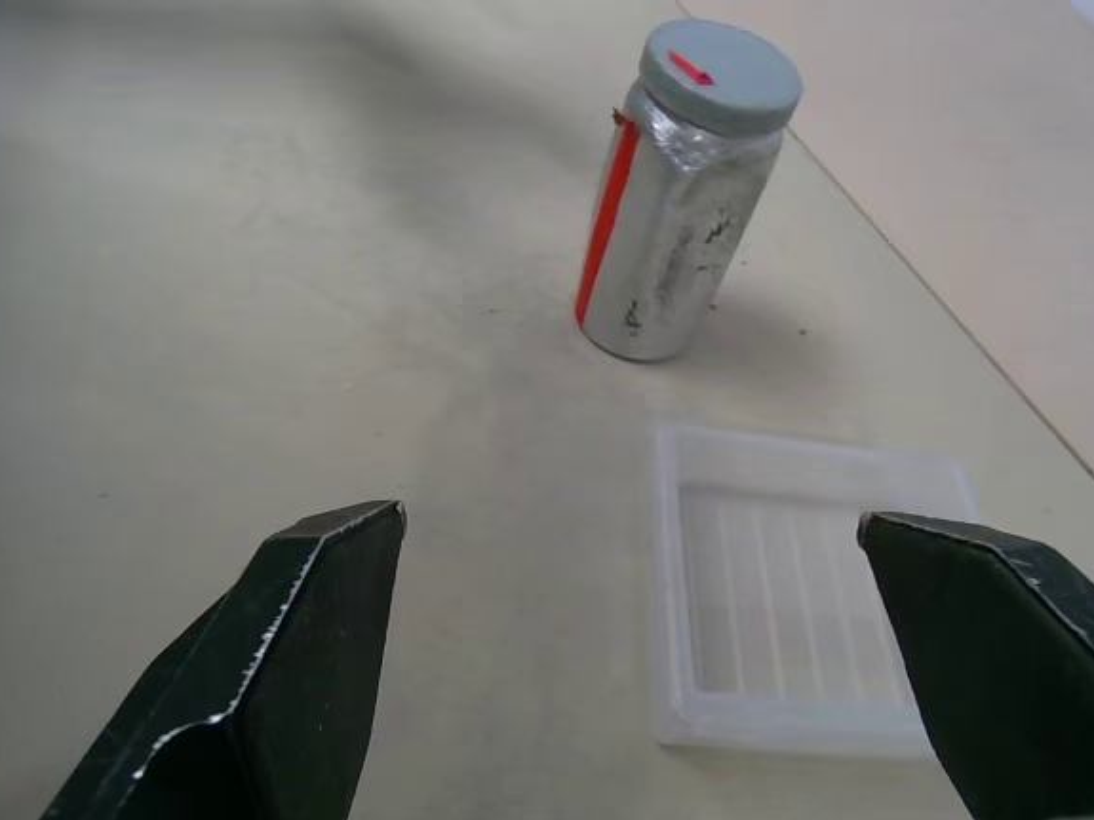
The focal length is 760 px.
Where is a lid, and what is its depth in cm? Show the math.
Pixel: (722, 77)
Edge pixels: (647, 40), (790, 111)
Apparent size = sqrt((790 - 647)^2 + (111 - 40)^2) = 160 px
Actual size: about 4.9 cm
Distance = focal length * actual size / apparent size = 760 * 4.9 / 160 = 23.3 cm
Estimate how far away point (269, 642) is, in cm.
6.4
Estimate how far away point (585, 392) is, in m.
0.28
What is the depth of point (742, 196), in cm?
24.9
